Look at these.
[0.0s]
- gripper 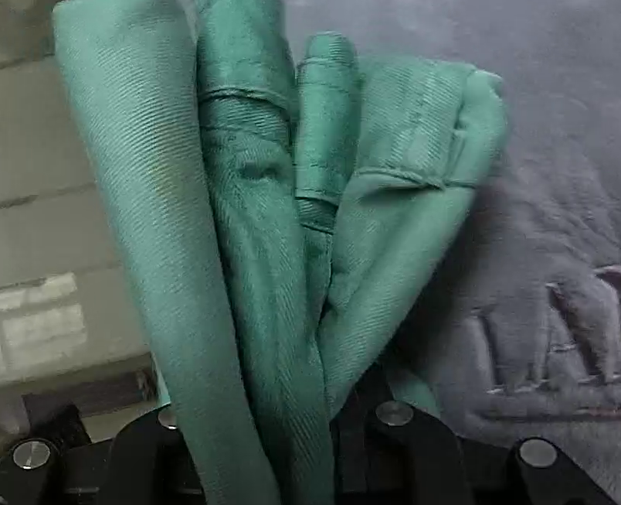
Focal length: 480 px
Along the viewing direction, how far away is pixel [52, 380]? 175.9 centimetres
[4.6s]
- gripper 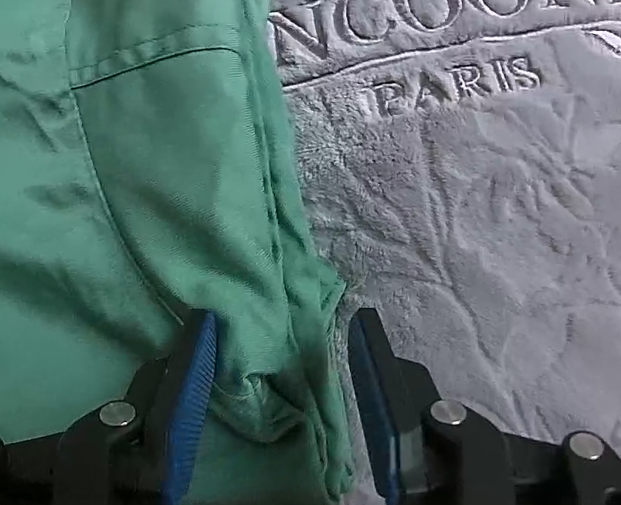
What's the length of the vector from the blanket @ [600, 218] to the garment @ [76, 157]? 17.5 centimetres
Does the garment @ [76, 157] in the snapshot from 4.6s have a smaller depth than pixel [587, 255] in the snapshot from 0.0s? No
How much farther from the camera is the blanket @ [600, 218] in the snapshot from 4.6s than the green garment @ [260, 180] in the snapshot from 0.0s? 5.3 centimetres
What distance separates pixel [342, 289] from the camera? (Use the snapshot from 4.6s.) 15.2 centimetres
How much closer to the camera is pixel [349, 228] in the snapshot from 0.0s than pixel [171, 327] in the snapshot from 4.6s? 5.3 centimetres
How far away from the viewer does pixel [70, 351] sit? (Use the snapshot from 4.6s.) 15.3 centimetres
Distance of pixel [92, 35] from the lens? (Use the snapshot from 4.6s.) 14.0 centimetres
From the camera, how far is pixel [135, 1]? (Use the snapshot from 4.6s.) 12.9 centimetres
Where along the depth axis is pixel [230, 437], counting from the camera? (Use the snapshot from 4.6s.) 13.9 centimetres
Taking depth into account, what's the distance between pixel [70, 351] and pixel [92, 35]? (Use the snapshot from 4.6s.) 11.4 centimetres
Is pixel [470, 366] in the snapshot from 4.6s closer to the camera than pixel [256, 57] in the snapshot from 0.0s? No
